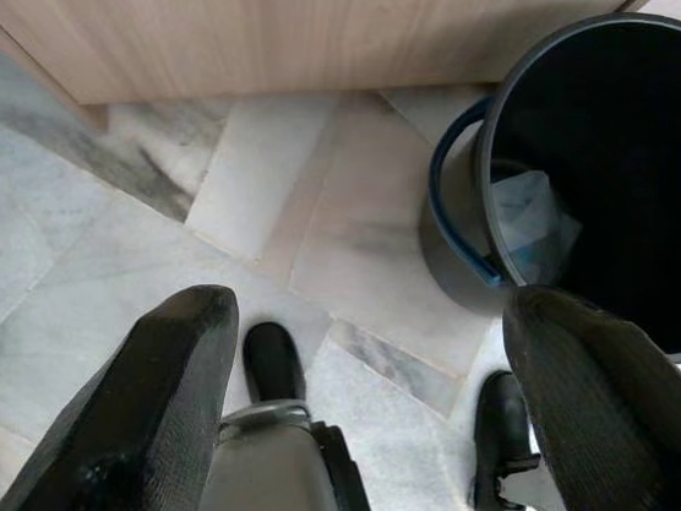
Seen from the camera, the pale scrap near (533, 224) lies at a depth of 0.673 meters.
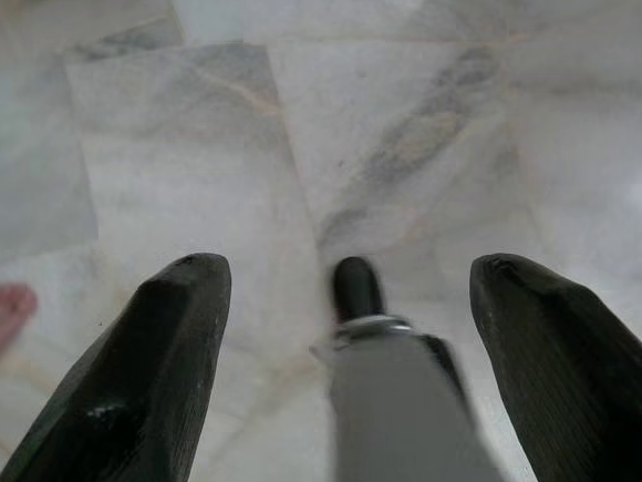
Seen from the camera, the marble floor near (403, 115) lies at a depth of 0.677 meters.
